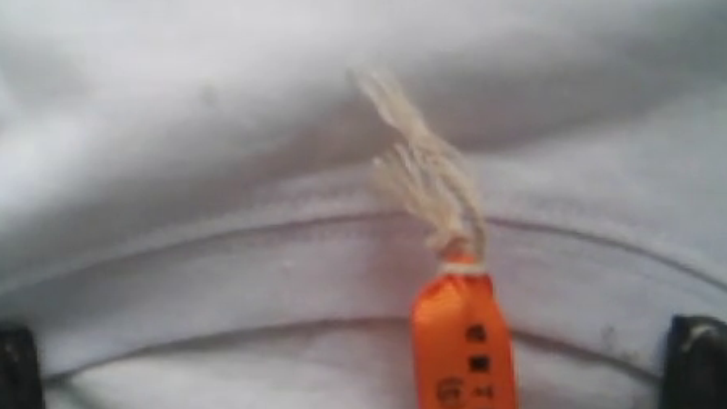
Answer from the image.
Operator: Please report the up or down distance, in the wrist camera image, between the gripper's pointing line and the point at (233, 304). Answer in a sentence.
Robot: Seen from the wrist camera, the point at (233, 304) sits off the gripper axis vertically, at 1.0 centimetres up.
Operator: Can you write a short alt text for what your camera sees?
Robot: Close-up of an orange tag with dark printed characters and a frayed cream string, against pale fabric with curved seams.
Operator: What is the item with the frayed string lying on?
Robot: It is lying on pale, whitish fabric.
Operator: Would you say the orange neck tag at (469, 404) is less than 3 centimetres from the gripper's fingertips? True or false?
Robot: true
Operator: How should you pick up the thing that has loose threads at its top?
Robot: Grip it gently by its orange body rather than by the loose threads, which could fray further.
